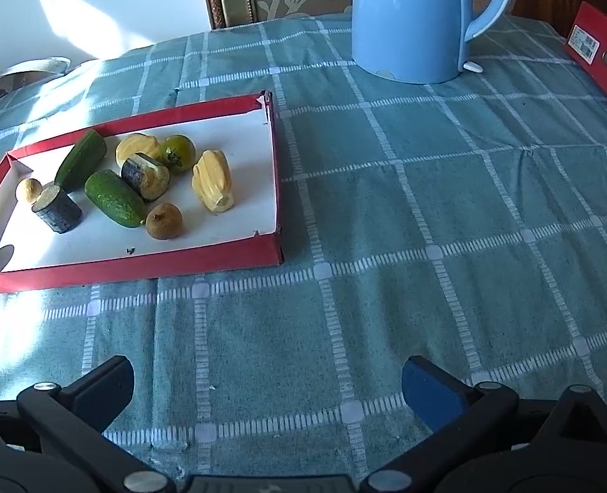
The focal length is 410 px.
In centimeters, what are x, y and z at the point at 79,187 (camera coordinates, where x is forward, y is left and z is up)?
(37.2, 22.3, 6.2)

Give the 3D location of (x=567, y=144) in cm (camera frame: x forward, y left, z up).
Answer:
(39.1, -29.9, 11.5)

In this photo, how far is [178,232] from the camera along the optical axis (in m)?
0.33

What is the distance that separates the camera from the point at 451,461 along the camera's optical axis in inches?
2.43

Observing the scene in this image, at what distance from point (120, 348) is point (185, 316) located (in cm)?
5.4

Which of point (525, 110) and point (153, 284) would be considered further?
point (525, 110)

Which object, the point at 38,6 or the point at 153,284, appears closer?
the point at 153,284

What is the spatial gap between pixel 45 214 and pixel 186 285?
0.15 meters

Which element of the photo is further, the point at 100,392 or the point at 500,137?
the point at 500,137

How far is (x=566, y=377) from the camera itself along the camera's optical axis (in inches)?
9.38

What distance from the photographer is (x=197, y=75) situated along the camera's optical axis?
19.72 inches

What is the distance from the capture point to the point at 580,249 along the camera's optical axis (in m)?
0.30

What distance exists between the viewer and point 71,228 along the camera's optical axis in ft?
1.11

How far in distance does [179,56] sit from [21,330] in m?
0.45

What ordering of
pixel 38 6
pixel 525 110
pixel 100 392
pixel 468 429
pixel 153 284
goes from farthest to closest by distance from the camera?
1. pixel 38 6
2. pixel 525 110
3. pixel 153 284
4. pixel 100 392
5. pixel 468 429

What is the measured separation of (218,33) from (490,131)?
1.491 feet

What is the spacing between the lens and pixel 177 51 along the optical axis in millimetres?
569

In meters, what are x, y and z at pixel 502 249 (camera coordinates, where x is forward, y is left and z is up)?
(0.310, -0.161, -0.001)

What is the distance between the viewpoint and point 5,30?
0.60 m

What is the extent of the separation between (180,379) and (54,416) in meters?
0.20

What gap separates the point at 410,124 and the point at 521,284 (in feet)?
0.68

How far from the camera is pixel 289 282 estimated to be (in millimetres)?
300

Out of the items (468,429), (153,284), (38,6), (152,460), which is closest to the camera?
(468,429)
